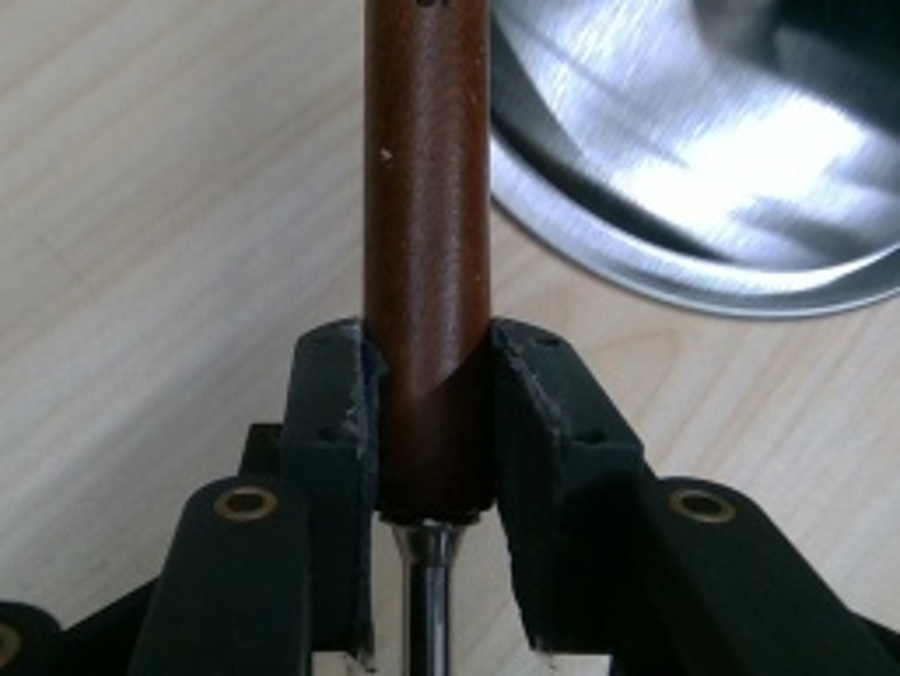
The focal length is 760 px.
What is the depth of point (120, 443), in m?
0.140
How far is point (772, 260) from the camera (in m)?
0.157
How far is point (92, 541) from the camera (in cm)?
13.5
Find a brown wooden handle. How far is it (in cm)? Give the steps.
Position in the image: (418, 460)
Edge pixels: (364, 219), (487, 217)
Apparent size = √((487 − 364)² + (219 − 217)²) = 123 px
Real size ≈ 1.6 cm
Distance = focal length × real size ÷ apparent size = 760 × 1.6 ÷ 123 = 9.9 cm
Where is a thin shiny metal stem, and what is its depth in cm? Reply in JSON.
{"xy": [428, 537], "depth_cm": 9.2}
